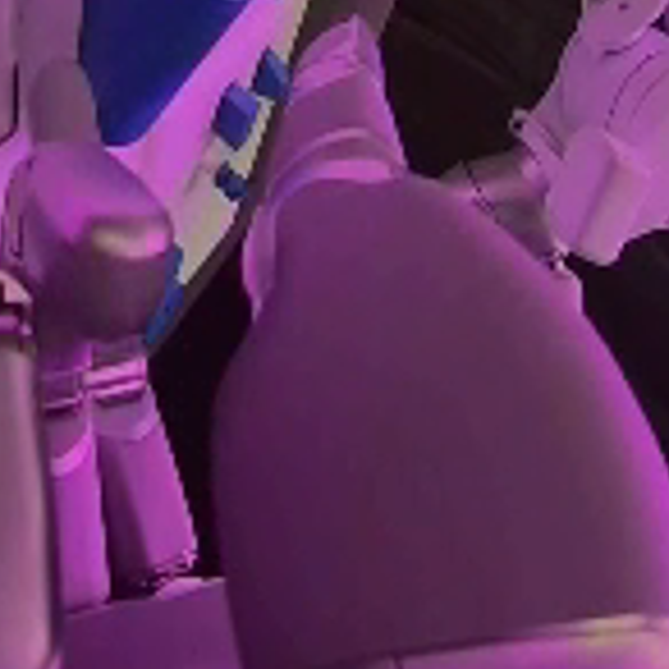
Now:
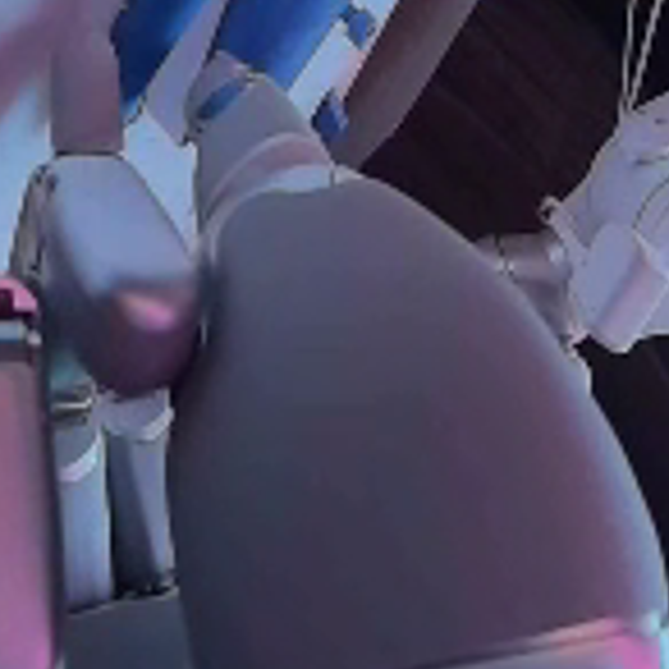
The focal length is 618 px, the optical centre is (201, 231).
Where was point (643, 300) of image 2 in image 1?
[625, 201]
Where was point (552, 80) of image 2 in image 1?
out of view
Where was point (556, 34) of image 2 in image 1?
out of view
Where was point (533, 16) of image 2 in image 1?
out of view
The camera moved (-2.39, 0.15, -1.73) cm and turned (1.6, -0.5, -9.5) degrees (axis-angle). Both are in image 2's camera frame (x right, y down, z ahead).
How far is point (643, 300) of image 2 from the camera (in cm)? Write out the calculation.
Match in image 1: (625, 201)
Lens distortion: too large to triangulate
Depth ≈ 27.7 cm
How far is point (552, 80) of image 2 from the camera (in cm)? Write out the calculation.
Match in image 1: out of view, so can't triangulate
Depth ≈ 184.1 cm
